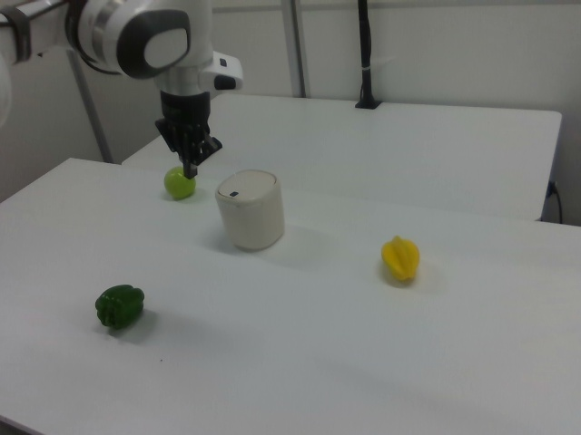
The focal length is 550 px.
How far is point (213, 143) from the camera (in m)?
0.877
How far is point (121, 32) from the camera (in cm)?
66.1
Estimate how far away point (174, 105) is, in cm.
82.3
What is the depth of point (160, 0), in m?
0.686
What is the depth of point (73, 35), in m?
0.705
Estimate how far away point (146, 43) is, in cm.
67.3
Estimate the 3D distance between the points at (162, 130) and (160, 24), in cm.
26.3
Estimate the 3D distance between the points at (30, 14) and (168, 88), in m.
0.199
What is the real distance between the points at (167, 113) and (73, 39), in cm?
17.6
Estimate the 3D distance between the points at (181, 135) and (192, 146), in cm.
2.5
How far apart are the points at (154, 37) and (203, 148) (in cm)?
23.3
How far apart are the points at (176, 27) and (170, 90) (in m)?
0.122
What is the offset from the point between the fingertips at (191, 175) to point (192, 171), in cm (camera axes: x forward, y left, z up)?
-2.0, -0.5, 0.5
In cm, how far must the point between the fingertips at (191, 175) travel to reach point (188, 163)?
4.0
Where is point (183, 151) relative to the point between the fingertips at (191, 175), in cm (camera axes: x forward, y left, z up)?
-4.2, 0.4, 3.6
